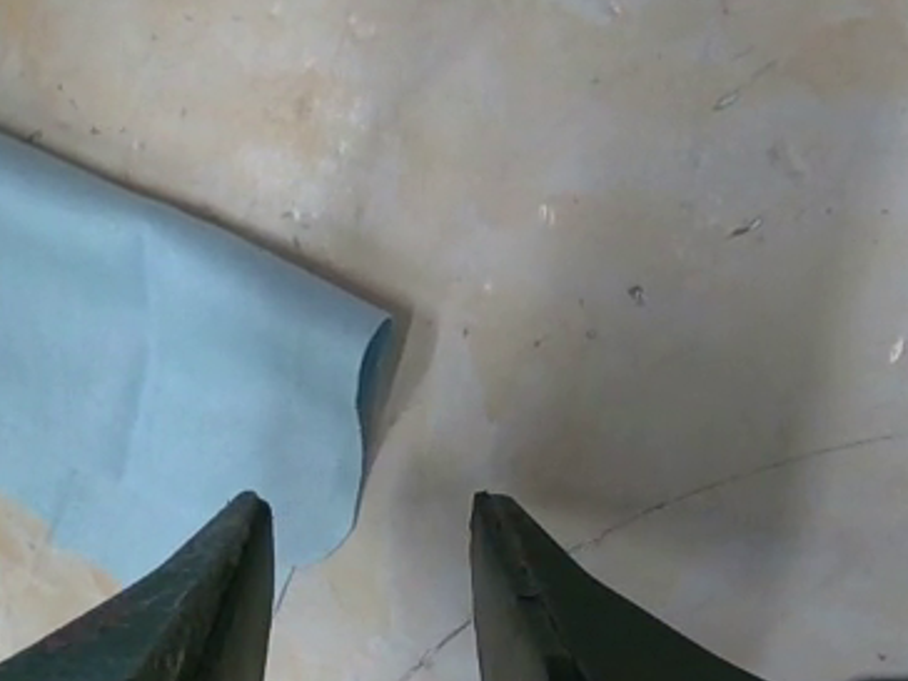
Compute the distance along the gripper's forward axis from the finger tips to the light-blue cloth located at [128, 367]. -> 4 cm
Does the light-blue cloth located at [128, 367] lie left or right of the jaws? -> Left
